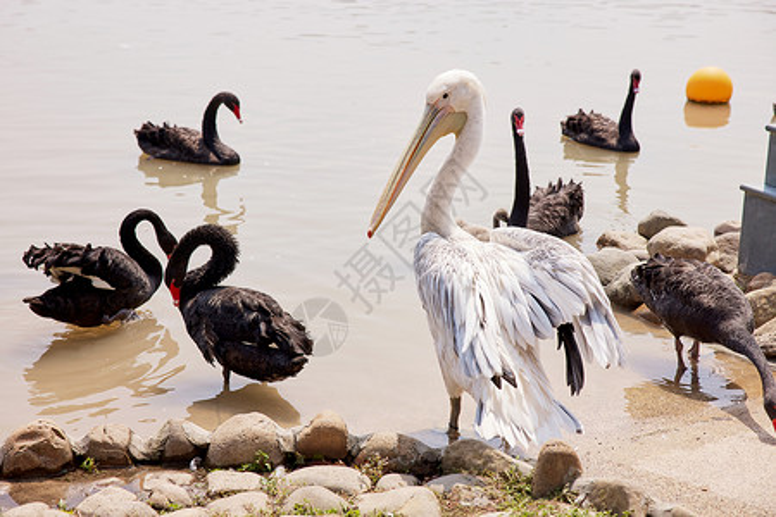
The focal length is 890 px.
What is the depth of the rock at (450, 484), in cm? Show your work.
Edges: (427, 487), (479, 478)
True size ≈ 25.3 cm
Apparent size = √((479 - 427)² + (487 - 478)²) = 53 px
Depth = focal length · true size / apparent size = 890 · 25.3 / 53 = 424.8 cm
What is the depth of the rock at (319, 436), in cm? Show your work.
Edges: (295, 437), (348, 436)
True size ≈ 27.8 cm
Apparent size = √((348 - 295)² + (437 - 436)²) = 53 px
Depth = focal length · true size / apparent size = 890 · 27.8 / 53 = 466.8 cm
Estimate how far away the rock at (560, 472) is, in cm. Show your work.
Edges: (553, 441), (553, 496)
True size ≈ 25.7 cm
Apparent size = 496 - 441 = 55 px
Depth = focal length · true size / apparent size = 890 · 25.7 / 55 = 415.9 cm
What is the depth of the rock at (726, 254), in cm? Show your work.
Edges: (731, 231), (727, 273)
True size ≈ 39.0 cm
Apparent size = √((731 - 727)² + (273 - 231)²) = 42 px
Depth = focal length · true size / apparent size = 890 · 39.0 / 42 = 826.4 cm
